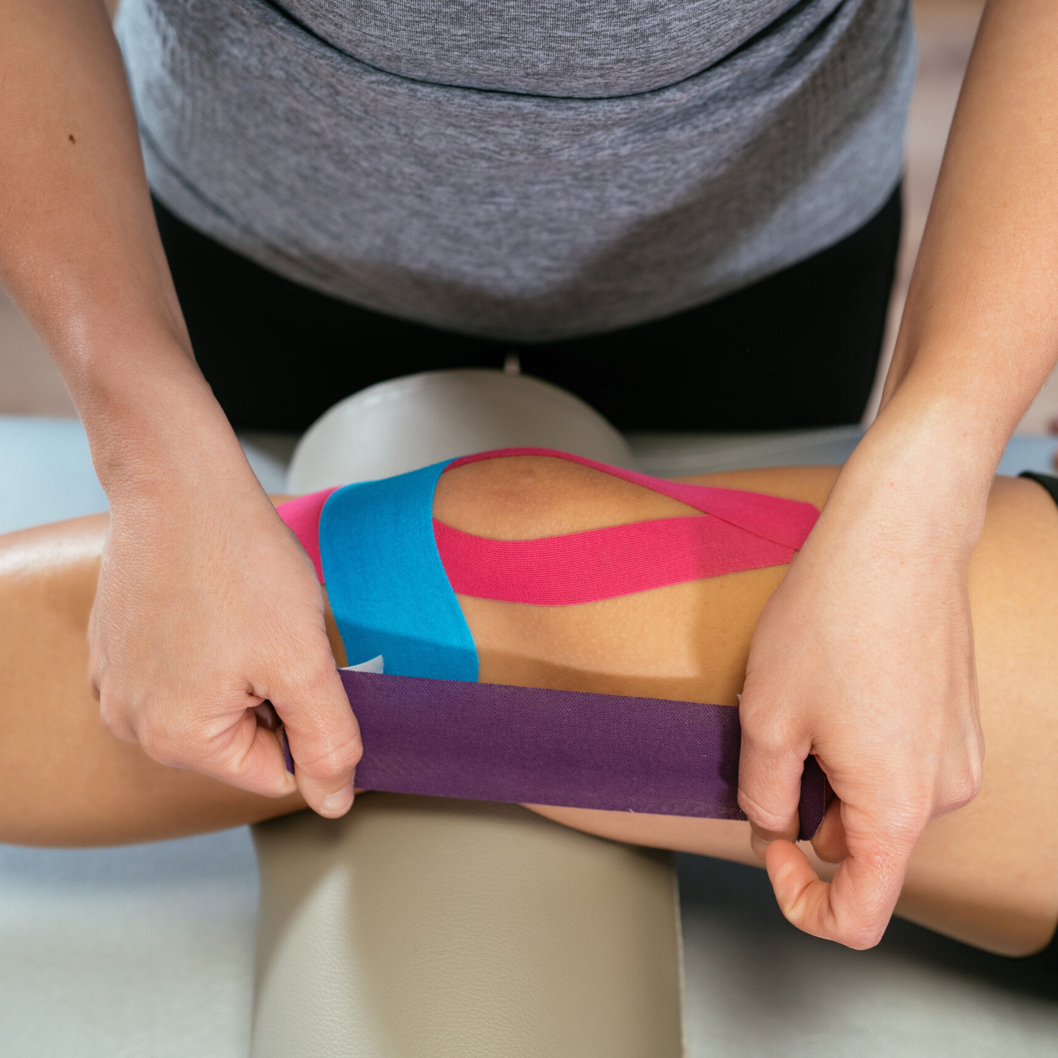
> Pick the nearer of the spot at (514, 349) and the pink kinesiology tape at (602, 549).
the pink kinesiology tape at (602, 549)
> If I'm looking through this camera, how far away is the blue kinesiology tape at (395, 579)?
26.3 inches
> closer one? the spot at (367, 440) / the spot at (196, 692)
the spot at (196, 692)
> Guess how far the purple kinesiology tape at (556, 746) is from the lens.
24.9 inches
> Tell me how far into the scene the spot at (659, 197) sits, measured from the camera.
30.9 inches
